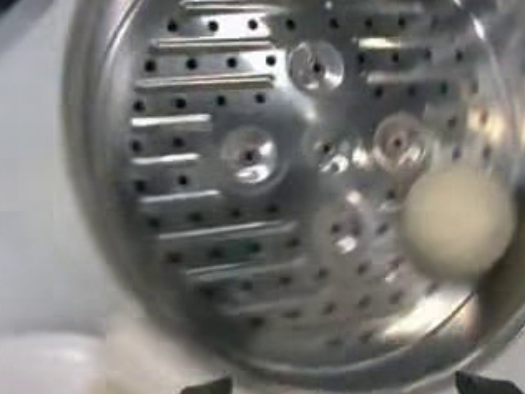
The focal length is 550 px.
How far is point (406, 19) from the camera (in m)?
0.370
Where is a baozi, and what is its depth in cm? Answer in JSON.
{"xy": [456, 218], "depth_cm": 34.6}
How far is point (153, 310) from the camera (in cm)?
27.2
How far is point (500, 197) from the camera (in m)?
0.347
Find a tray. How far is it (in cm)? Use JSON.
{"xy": [288, 145], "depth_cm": 35.2}
